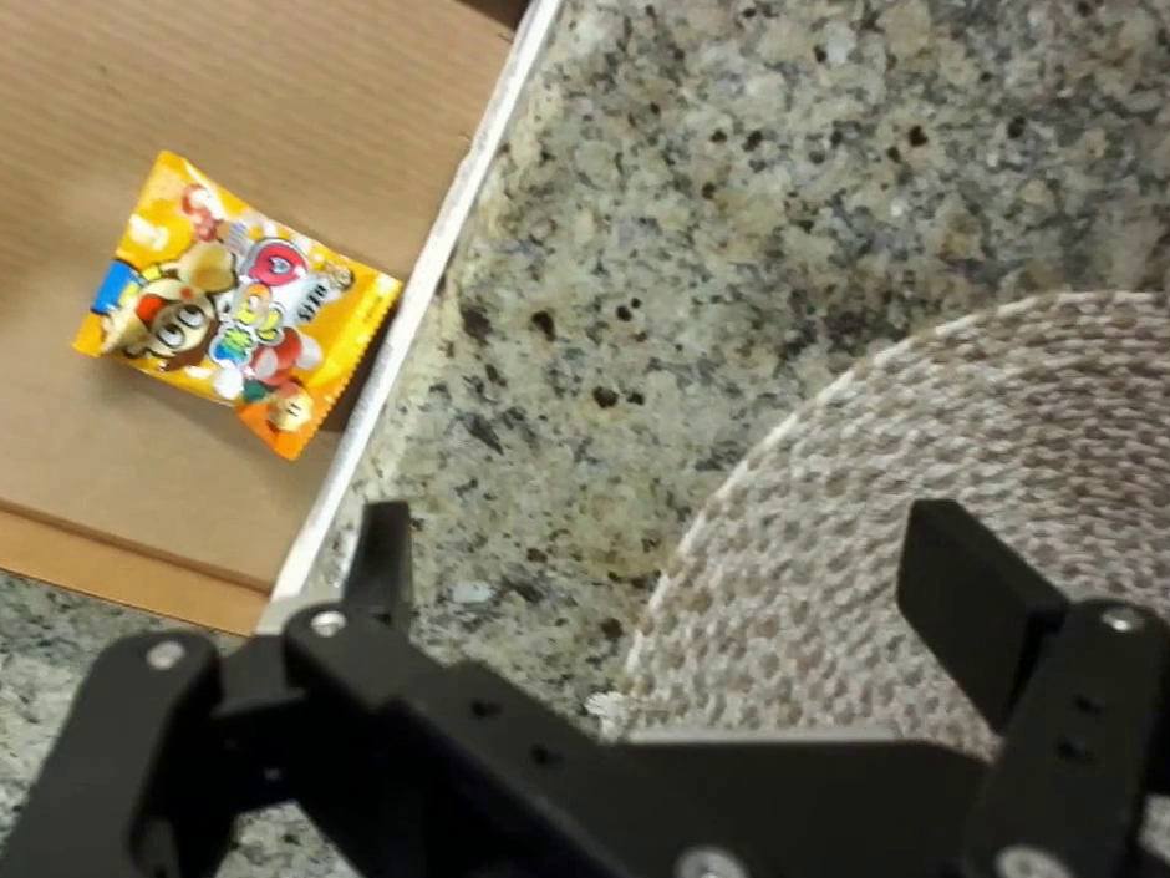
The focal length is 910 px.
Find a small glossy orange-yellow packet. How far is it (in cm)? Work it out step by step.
Location: (235, 309)
Edges: (118, 248), (355, 370)
Apparent size = sqrt((355 - 118)^2 + (370 - 248)^2) = 267 px
True size: about 10.9 cm
Distance from the camera = focal length * true size / apparent size = 910 * 10.9 / 267 = 37.1 cm
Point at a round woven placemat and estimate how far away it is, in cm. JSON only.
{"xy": [1077, 412], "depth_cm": 35.7}
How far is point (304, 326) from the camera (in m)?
0.39
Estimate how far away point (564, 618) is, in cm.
34.4
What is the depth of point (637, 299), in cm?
31.8
